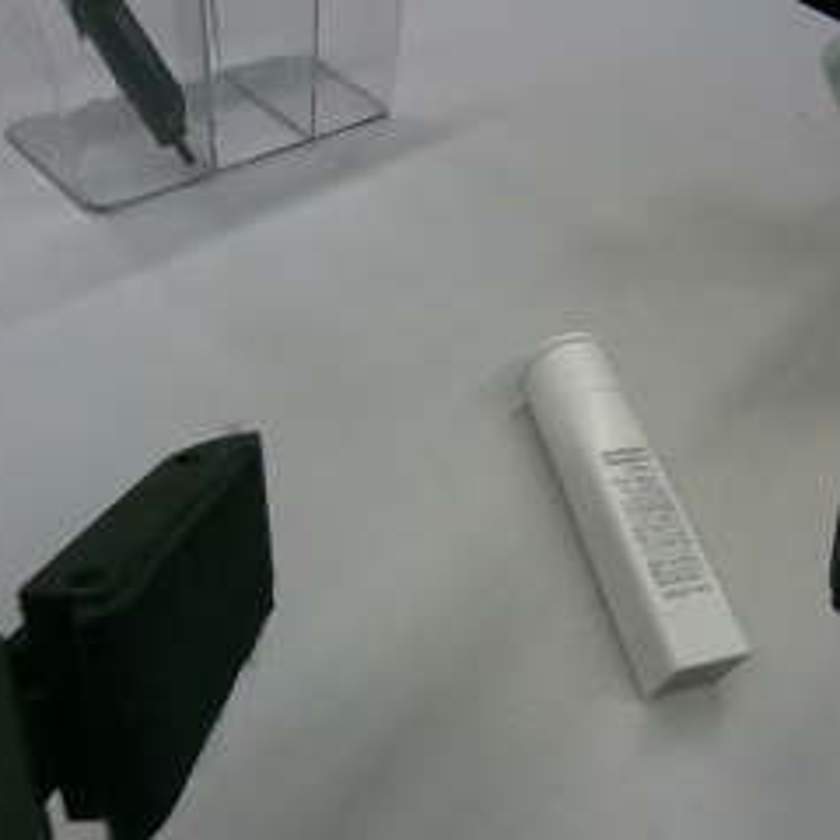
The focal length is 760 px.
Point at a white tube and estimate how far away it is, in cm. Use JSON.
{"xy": [680, 638], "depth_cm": 15.4}
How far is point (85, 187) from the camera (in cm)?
22.4
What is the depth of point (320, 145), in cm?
28.1
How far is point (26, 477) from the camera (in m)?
0.17
